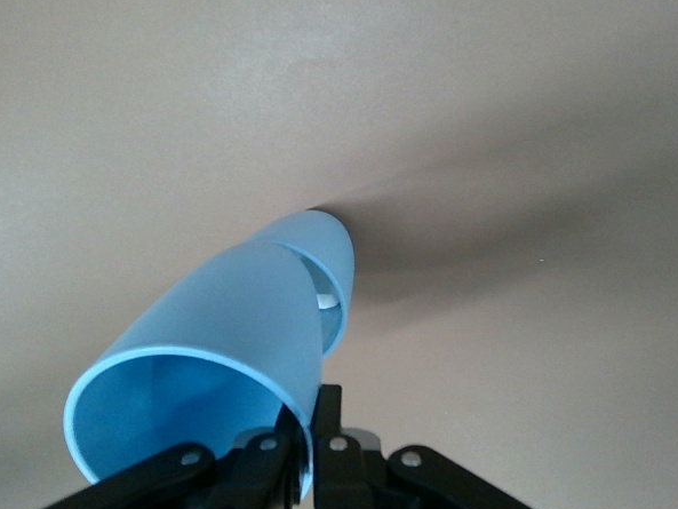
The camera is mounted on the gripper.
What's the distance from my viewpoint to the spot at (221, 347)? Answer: 12.6 cm
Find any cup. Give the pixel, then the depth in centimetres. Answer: (223, 341), 12.8 cm
